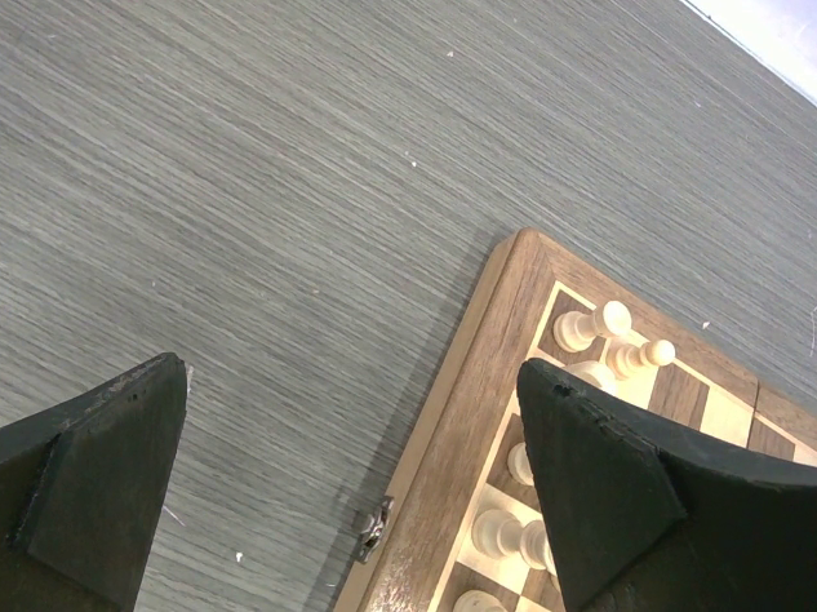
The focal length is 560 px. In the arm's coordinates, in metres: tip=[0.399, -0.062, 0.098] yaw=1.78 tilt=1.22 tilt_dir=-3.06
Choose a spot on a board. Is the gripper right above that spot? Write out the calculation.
Board: at (453, 482)
Where the gripper would land: (286, 410)
Offset right in the picture ≈ 0.060 m
Offset up in the picture ≈ -0.027 m
Picture right, in the arm's axes = (cos(yaw), sin(yaw)) = (cos(1.78), sin(1.78)) = (-0.208, 0.978)
Picture up, in the arm's axes = (-sin(yaw), cos(yaw)) = (-0.978, -0.208)
Move = offset right × picture right + offset up × picture up = 0.060 × (-0.208, 0.978) + (-0.027) × (-0.978, -0.208) = (0.014, 0.064) m
Target = tip + move = (0.399, -0.062) + (0.014, 0.064) = (0.413, 0.002) m
Distance to move = √(0.014² + 0.064²) = 0.066 m
Lined up (within 0.02 m)? 0.066 ≥ 0.02, so no
